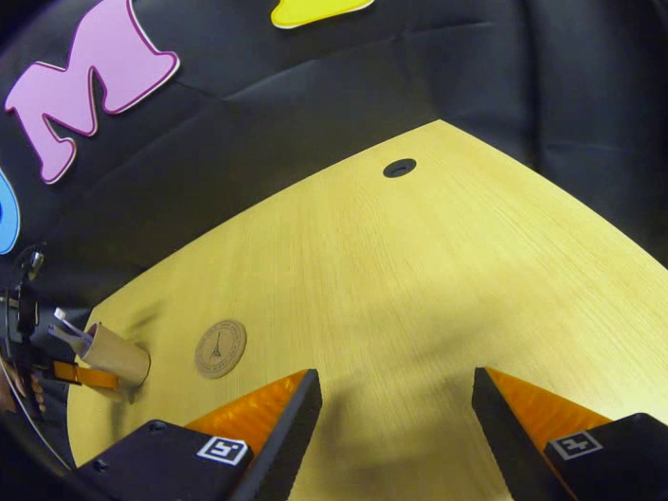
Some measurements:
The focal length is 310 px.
Query: Estimate the distance between the camera and point (380, 409). Answer in a sentence.
Result: Point (380, 409) lies at roughly 205 mm from the camera.
Query: I'd like the distance from the camera to point (403, 271). Answer in a sentence.
Result: The distance between the lens and point (403, 271) is 299 mm.
Query: Am I right that point (365, 126) is closer to the camera than point (249, 303), or not? Yes or no?
Result: no
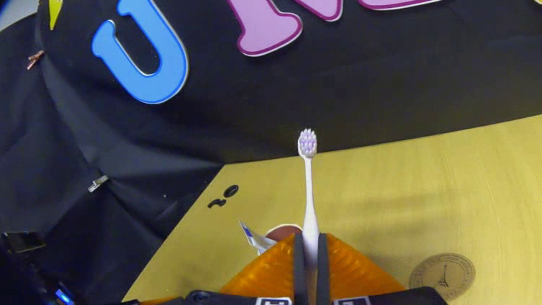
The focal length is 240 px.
Query: Estimate the distance between the camera and point (371, 14). Answer in a sentence.
Result: Point (371, 14) lies at roughly 253 mm from the camera.
Query: I'd like the distance from the camera to point (399, 14). Answer in a sentence.
Result: The distance between the lens and point (399, 14) is 236 mm.
Query: Am I right that point (437, 175) is closer to the camera than point (200, 263), or not? Yes or no?
Result: yes
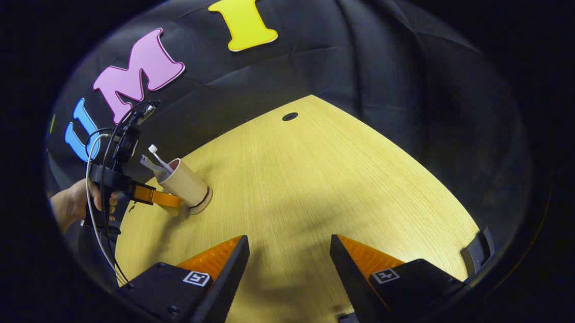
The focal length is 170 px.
Query: Estimate the distance between the camera and point (415, 176). Answer in a sentence.
Result: Point (415, 176) lies at roughly 205 mm from the camera.
Query: I'd like the distance from the camera to point (156, 231). Answer in a sentence.
Result: The distance between the lens and point (156, 231) is 309 mm.
Query: Am I right that point (326, 62) is closer to the camera than point (206, 198), or not? Yes or no?
Result: no
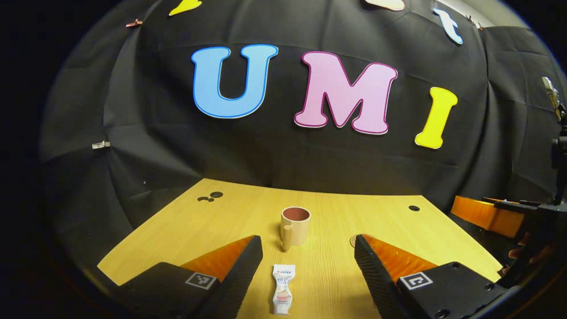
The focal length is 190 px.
Query: Estimate the distance between the camera and point (331, 56). Answer in a sentence.
Result: Point (331, 56) lies at roughly 511 mm from the camera.
Query: I'd like the distance from the camera to point (164, 95). Answer in a sentence.
Result: The distance between the lens and point (164, 95) is 608 mm.
